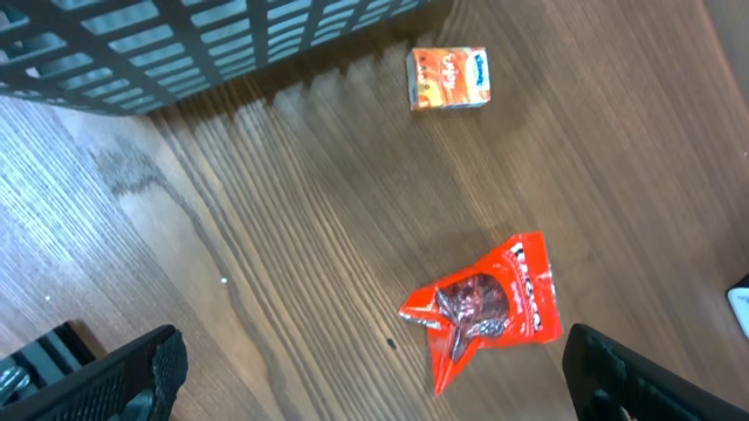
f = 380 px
Judging from the image, the small orange box is about 7.7 centimetres long.
The span of the small orange box from edge to edge is 5.3 centimetres.
